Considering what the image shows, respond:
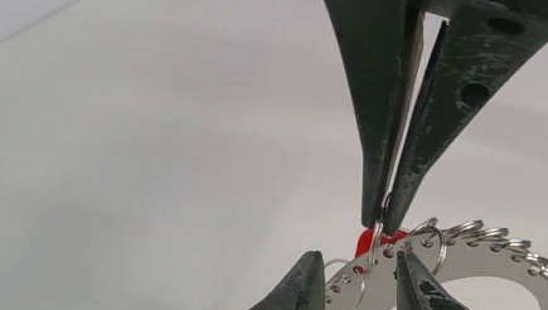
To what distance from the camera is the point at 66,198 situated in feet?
1.386

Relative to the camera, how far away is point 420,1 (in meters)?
0.121

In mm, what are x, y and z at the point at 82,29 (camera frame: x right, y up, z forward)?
(-204, 135, 650)

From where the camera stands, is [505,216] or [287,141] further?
[287,141]

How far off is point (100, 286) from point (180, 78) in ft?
0.841

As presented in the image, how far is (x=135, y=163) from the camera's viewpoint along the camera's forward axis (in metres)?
0.451

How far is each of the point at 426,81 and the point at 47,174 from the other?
0.371 m

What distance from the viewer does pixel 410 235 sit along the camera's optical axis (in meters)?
0.190

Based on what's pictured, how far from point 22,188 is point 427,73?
0.372 meters

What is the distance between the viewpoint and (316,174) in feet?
1.396

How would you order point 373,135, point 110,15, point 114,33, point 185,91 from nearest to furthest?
point 373,135 < point 185,91 < point 114,33 < point 110,15

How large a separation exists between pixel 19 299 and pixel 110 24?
0.385 meters

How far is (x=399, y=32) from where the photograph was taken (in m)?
0.125

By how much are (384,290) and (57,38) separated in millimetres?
534

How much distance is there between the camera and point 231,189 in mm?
417

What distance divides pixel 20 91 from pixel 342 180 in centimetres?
31.8

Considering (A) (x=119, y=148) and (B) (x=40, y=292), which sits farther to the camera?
(A) (x=119, y=148)

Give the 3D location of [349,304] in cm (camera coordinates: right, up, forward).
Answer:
(2.9, -5.7, 20.3)

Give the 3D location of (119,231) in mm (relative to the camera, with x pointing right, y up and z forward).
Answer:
(-103, -53, 391)

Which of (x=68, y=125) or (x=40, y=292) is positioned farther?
(x=68, y=125)

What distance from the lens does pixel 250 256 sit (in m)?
0.362

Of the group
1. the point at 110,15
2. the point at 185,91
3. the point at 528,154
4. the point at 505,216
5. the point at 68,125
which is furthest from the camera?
the point at 110,15

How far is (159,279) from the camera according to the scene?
13.88 inches
